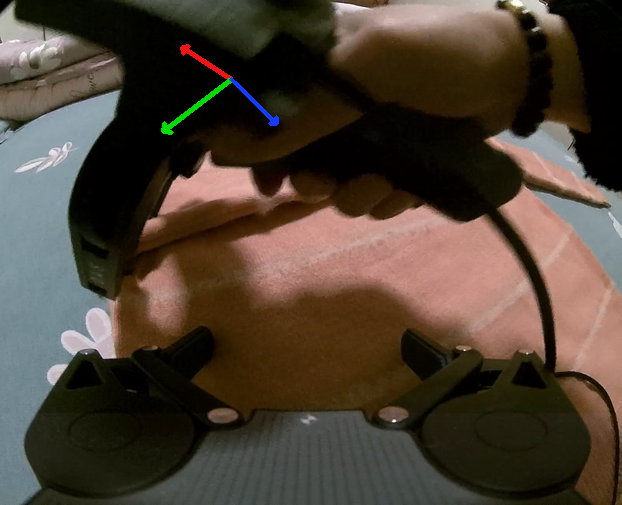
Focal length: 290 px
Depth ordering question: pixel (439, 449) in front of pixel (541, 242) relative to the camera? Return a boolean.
True
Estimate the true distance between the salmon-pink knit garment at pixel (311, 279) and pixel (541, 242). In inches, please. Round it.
10 inches
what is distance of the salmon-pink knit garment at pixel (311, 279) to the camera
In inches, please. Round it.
7 inches
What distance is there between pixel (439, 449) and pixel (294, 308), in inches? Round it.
5 inches
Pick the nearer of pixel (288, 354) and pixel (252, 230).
Pixel (288, 354)
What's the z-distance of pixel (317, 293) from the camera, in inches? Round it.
7 inches
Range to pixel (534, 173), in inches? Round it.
13 inches
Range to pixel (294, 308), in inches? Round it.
6 inches
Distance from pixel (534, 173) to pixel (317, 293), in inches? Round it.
16 inches
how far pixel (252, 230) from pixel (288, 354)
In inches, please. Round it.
4 inches
